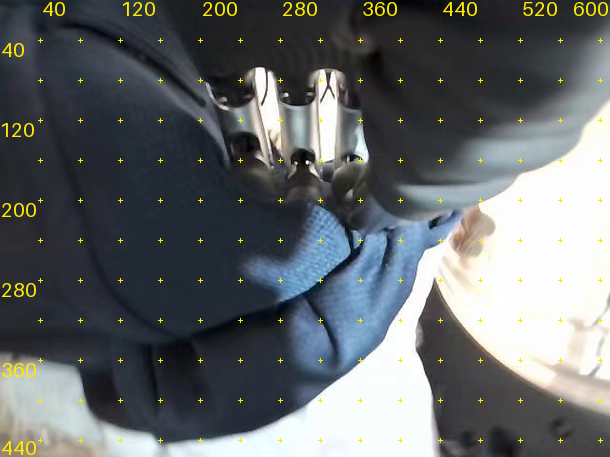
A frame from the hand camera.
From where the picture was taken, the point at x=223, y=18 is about 6.3 cm away.
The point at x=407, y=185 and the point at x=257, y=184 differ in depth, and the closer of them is the point at x=407, y=185.
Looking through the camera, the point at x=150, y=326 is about 10.3 cm away.
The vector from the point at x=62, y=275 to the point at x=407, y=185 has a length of 11.5 cm.
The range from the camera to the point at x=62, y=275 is 10.2 cm.
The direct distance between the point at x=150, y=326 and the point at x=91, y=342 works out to 3.2 cm.
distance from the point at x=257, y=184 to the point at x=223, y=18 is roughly 4.3 cm
